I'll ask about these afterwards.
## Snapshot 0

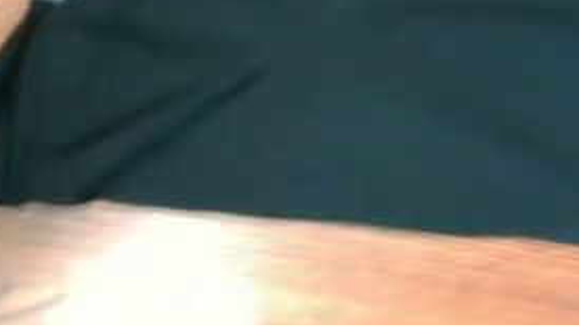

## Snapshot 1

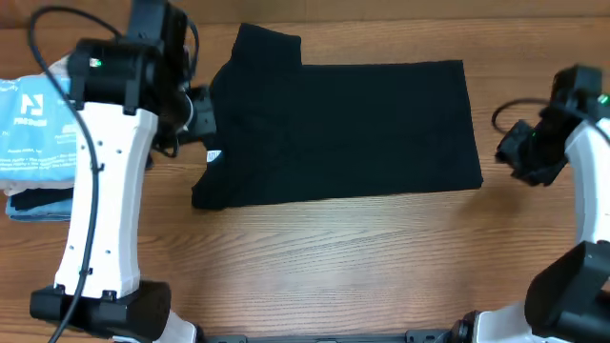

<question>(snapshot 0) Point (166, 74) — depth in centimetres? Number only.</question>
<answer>34.9</answer>
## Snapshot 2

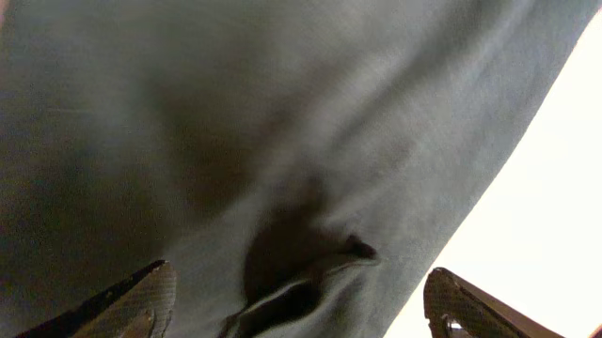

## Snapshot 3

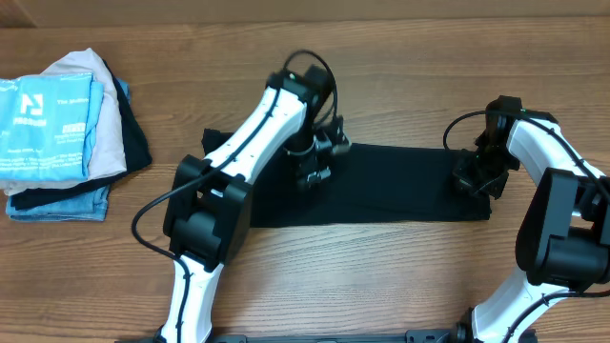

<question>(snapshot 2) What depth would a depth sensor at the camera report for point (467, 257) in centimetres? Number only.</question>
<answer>18.9</answer>
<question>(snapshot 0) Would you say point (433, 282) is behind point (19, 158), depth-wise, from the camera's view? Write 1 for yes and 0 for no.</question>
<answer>1</answer>
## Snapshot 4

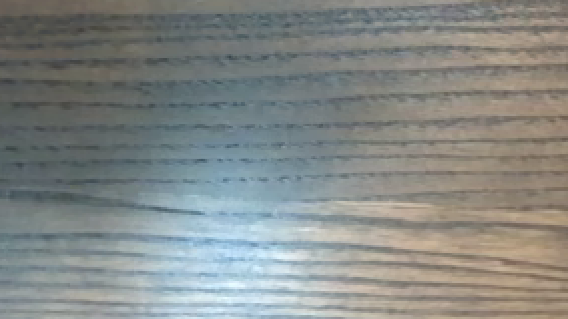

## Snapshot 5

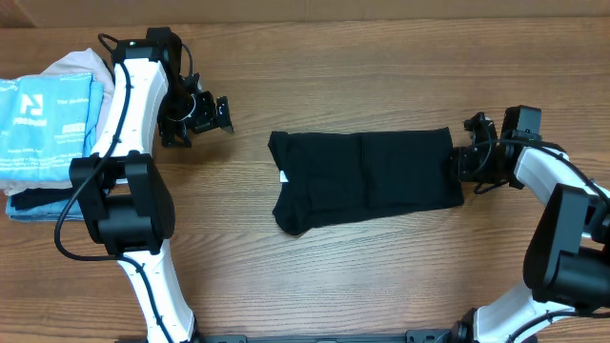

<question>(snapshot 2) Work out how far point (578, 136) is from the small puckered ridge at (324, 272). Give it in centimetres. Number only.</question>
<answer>15.6</answer>
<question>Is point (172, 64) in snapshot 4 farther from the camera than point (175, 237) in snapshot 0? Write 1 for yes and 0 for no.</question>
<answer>0</answer>
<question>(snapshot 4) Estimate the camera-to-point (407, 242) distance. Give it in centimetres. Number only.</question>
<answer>19.2</answer>
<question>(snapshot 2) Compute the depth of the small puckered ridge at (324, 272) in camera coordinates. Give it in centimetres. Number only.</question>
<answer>15.8</answer>
